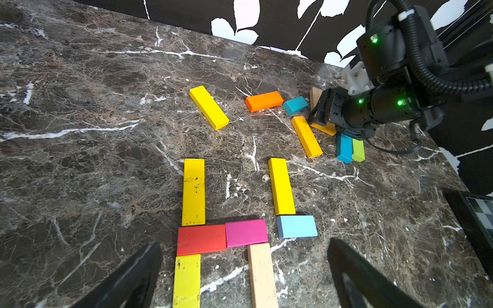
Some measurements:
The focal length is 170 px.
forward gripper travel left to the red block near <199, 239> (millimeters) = 84
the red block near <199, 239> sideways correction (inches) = left: 2
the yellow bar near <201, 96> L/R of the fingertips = left
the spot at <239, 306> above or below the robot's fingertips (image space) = below
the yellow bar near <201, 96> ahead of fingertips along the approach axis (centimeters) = 27
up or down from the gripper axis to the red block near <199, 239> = down
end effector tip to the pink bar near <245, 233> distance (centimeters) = 15
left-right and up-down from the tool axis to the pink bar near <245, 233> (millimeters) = right: 5 and down: 116
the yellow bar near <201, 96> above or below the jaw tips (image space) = above
